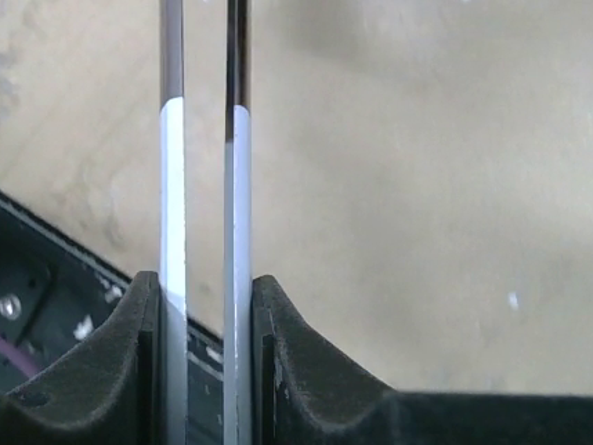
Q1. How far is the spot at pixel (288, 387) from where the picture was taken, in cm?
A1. 8.2 cm

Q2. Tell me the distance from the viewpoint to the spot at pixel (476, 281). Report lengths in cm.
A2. 32.0 cm

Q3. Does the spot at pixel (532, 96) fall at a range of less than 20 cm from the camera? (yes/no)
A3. No

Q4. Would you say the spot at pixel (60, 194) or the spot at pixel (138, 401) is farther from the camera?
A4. The spot at pixel (60, 194)

